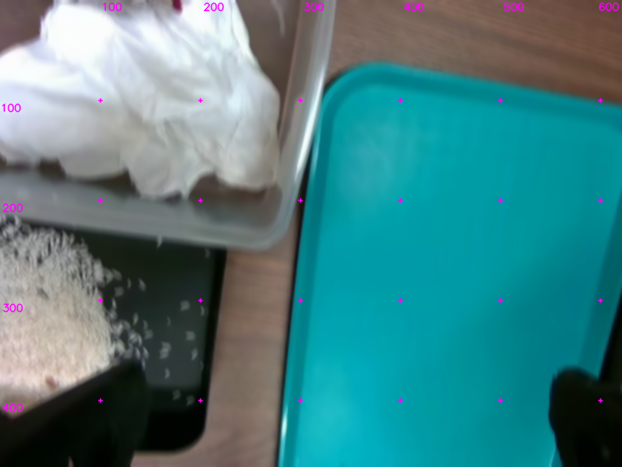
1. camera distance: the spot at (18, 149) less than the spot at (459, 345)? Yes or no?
Yes.
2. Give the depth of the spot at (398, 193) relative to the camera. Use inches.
Roughly 13.4 in.
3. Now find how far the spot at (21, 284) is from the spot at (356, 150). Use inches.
Roughly 10.5 in.
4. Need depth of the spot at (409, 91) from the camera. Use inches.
Roughly 12.7 in.
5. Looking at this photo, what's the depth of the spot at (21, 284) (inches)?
Roughly 12.9 in.
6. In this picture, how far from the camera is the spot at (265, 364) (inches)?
Roughly 14.3 in.
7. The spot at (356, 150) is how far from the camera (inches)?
Roughly 13.0 in.
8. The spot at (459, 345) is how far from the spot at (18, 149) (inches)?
Roughly 14.7 in.
